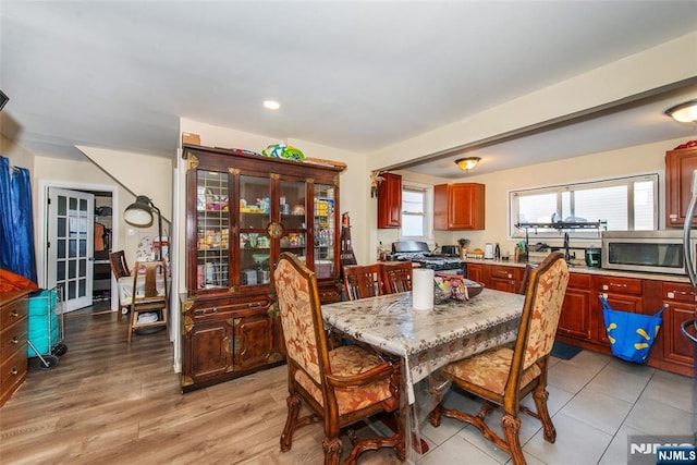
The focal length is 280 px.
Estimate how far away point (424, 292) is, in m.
1.844
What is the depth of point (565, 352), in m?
3.166
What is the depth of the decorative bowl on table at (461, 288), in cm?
206.2
